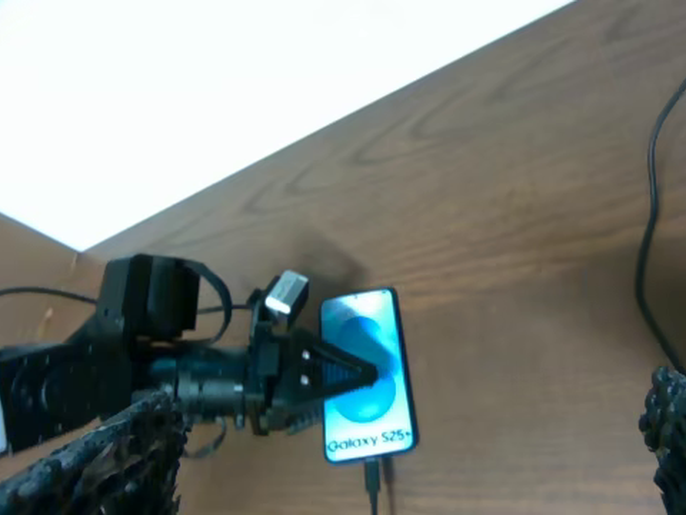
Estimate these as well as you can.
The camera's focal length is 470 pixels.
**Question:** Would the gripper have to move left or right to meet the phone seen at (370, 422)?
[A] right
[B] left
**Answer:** B

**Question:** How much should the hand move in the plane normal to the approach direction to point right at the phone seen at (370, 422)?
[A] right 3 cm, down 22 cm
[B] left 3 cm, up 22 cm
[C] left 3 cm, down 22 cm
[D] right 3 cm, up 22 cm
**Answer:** C

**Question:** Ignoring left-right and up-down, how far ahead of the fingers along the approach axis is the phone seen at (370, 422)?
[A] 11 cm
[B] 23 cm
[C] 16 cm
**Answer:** B

